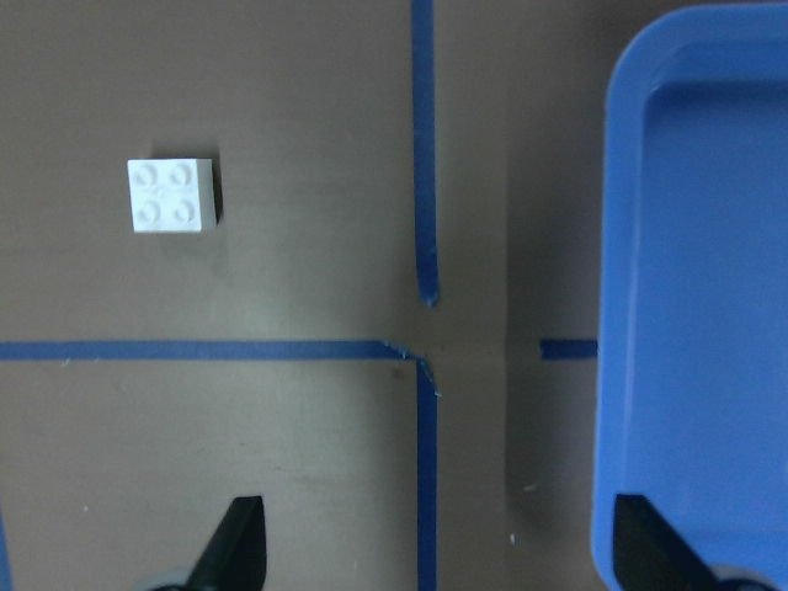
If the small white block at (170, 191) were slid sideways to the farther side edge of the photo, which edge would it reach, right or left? right
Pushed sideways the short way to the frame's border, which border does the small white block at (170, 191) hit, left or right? left
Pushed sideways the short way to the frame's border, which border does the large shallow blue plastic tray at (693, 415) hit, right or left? right
